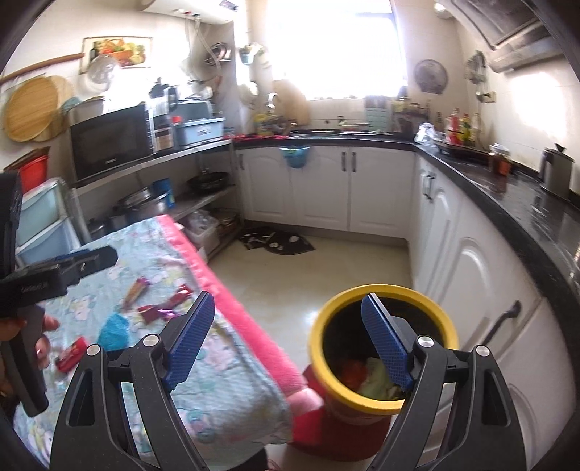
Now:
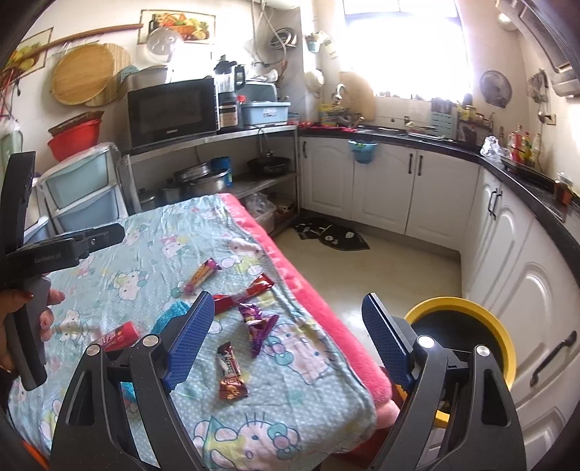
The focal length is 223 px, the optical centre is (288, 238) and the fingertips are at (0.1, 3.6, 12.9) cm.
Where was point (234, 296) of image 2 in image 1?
[159, 306]
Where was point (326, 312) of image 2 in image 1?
[237, 311]
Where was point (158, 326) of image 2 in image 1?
[101, 338]
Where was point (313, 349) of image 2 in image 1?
[222, 345]
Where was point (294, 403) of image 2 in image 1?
[207, 391]
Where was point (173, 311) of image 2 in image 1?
[113, 324]
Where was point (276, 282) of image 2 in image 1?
[194, 290]
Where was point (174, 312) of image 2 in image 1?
[114, 326]
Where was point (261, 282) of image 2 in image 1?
[181, 291]
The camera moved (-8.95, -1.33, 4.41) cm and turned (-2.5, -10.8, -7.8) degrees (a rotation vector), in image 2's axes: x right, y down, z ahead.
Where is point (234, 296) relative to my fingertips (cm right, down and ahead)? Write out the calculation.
Same point in image 1: (159, 306)
Lens distortion: too large to triangulate
Estimated depth ≈ 33.1 cm
Right of the camera ≈ -8.3 cm
Down from the camera ≈ 9.1 cm
Offset = (right, down, depth) − fingertips = (-8.3, 9.1, 33.1) − (0.1, 3.6, 12.9) = (-8.4, 5.5, 20.2) cm
If I closed now, would that point be between the fingertips? no
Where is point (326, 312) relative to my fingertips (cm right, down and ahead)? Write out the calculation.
Same point in image 1: (237, 311)
Lens distortion: too large to triangulate
Estimated depth ≈ 31.9 cm
Right of the camera ≈ 5.8 cm
Down from the camera ≈ 11.1 cm
Offset = (right, down, depth) − fingertips = (5.8, 11.1, 31.9) − (0.1, 3.6, 12.9) = (5.7, 7.5, 19.0) cm
If I closed now, would that point be between the fingertips? no
